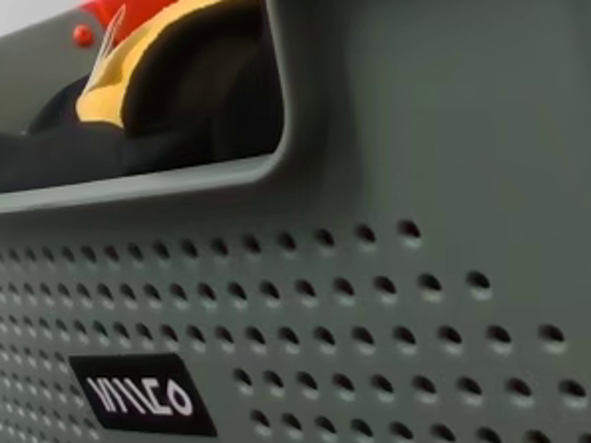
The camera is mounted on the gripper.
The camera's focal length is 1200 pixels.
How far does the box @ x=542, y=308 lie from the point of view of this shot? 20.3 cm
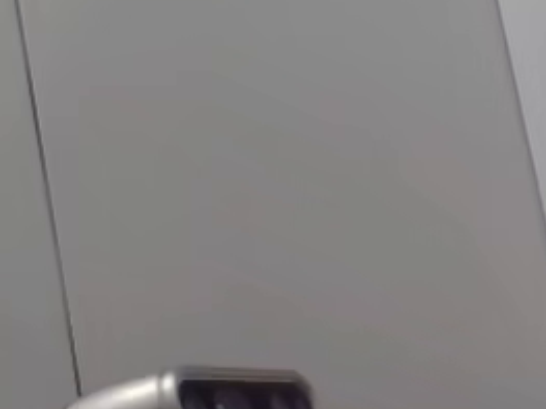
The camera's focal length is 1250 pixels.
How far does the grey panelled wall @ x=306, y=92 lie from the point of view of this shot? 95.3 cm
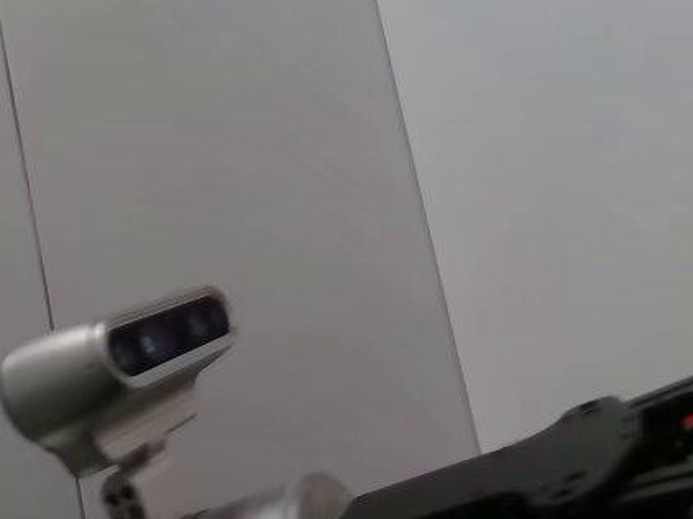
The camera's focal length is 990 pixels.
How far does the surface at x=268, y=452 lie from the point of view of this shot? 89.9 cm
